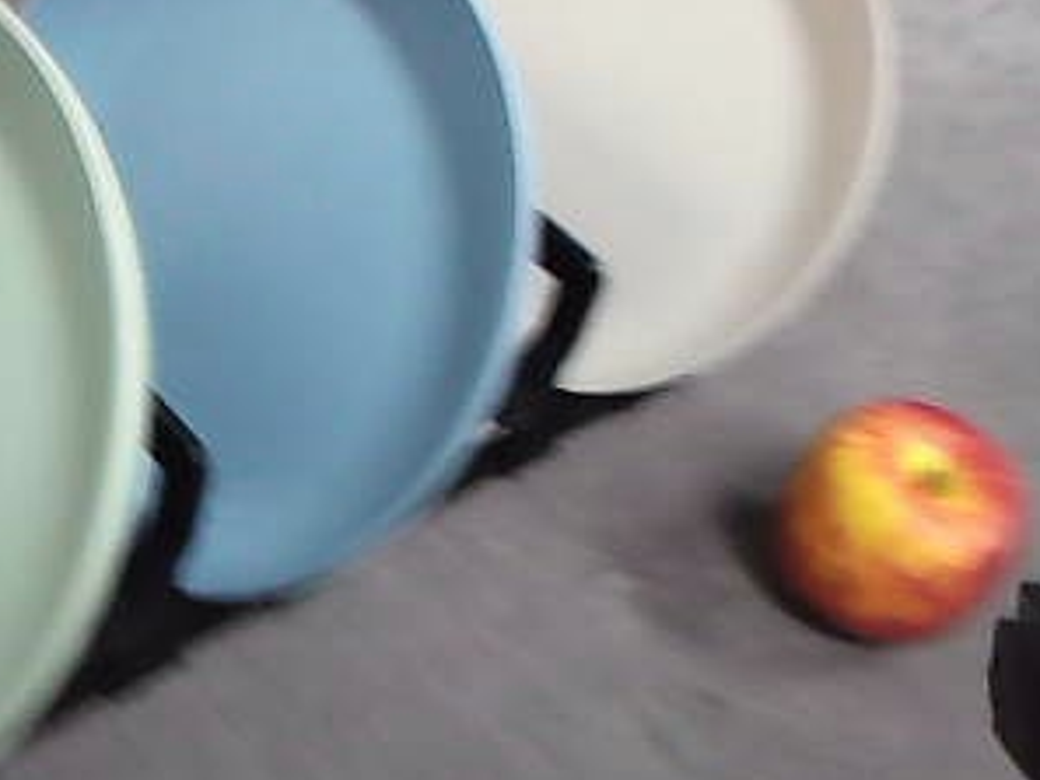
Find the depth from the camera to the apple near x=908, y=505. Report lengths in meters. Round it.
approx. 0.48 m
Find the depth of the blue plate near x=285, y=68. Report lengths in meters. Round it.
approx. 0.45 m
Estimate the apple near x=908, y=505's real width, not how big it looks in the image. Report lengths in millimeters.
approx. 77 mm
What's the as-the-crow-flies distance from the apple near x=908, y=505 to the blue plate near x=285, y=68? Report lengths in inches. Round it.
approx. 9 in
